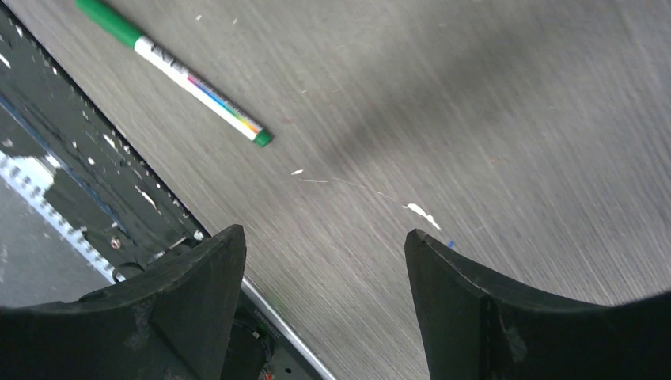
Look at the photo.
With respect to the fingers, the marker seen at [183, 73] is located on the left.
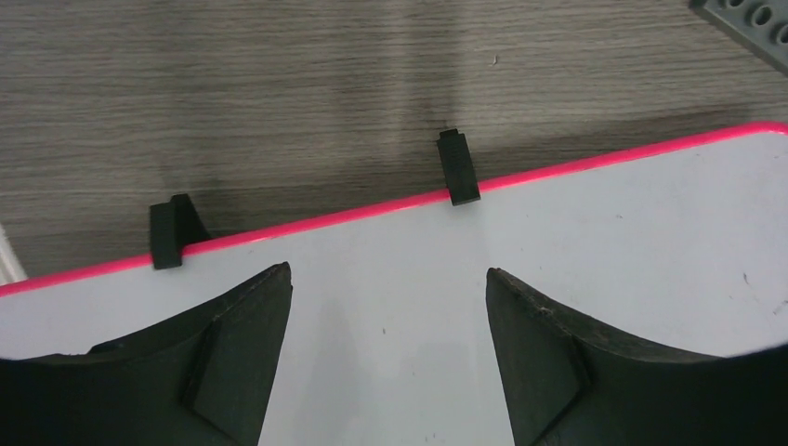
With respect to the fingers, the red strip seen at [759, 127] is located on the right.
